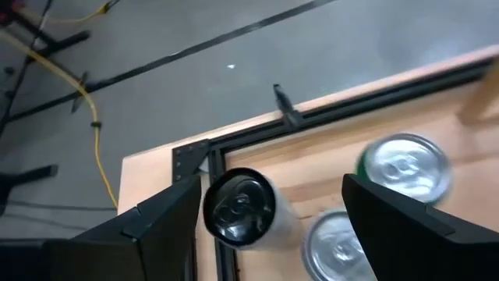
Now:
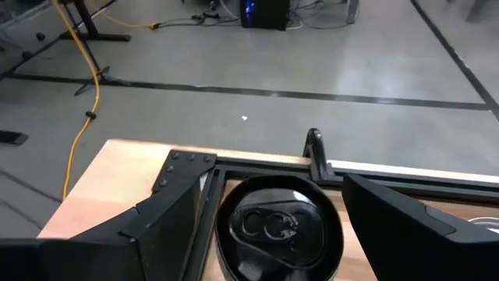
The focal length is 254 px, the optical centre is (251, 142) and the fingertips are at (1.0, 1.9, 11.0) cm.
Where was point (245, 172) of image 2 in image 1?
[235, 144]
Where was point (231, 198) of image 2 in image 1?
[208, 198]
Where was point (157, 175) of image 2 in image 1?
[171, 173]
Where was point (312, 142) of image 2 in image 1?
[279, 97]
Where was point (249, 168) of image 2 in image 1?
[237, 139]
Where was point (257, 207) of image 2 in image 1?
[224, 201]
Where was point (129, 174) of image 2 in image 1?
[152, 180]
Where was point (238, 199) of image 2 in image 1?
[213, 198]
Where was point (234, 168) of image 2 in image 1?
[225, 144]
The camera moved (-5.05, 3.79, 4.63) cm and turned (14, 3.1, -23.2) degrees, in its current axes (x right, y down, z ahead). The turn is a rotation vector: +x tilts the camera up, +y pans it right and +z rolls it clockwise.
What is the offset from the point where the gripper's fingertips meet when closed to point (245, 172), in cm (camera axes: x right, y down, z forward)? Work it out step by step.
Same point in image 1: (235, 144)
Lens distortion: small
Corrected for the turn = (235, 144) rotated by (-14, -3.1, 23.2) degrees = (209, 196)
Disparity in x = 209 - 245 = -36 px
Pixels from centre = 209 - 251 = -42 px
Depth = (focal length * move right - pixels from centre * move ahead) / disparity = (254 * (-5.05) - (-42) * 4.63) / (-36) = (-1282.7 - (-194.46)) / (-36) = -1088.24 / (-36) = 30.2 cm
Right of the camera = (x - centre x) * depth / focal length = (245 - 251) * 30.2 / 254 = -0.7 cm
Down from the camera = (y - centre y) * depth / focal length = (172 - 142) * 30.2 / 254 = 3.6 cm
Offset = (right, down, depth) - fingertips = (-0.7, 3.6, 30.2) - (1.0, 1.9, 11.0) = (-1.7, 1.7, 19.2) cm
Between the fingers? no
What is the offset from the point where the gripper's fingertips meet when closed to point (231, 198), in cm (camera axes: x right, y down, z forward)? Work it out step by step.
Same point in image 1: (208, 198)
Lens distortion: small
Corrected for the turn = (208, 198) rotated by (-14, -3.1, 23.2) degrees = (156, 240)
Disparity in x = 156 - 231 = -75 px
Pixels from centre = 156 - 251 = -95 px
Depth = (focal length * move right - pixels from centre * move ahead) / disparity = (254 * (-5.05) - (-95) * 4.63) / (-75) = (-1282.7 - (-439.85)) / (-75) = -842.85 / (-75) = 11.2 cm
Right of the camera = (x - centre x) * depth / focal length = (231 - 251) * 11.2 / 254 = -0.9 cm
Down from the camera = (y - centre y) * depth / focal length = (198 - 142) * 11.2 / 254 = 2.5 cm
Offset = (right, down, depth) - fingertips = (-0.9, 2.5, 11.2) - (1.0, 1.9, 11.0) = (-1.9, 0.6, 0.2) cm
Between the fingers? yes
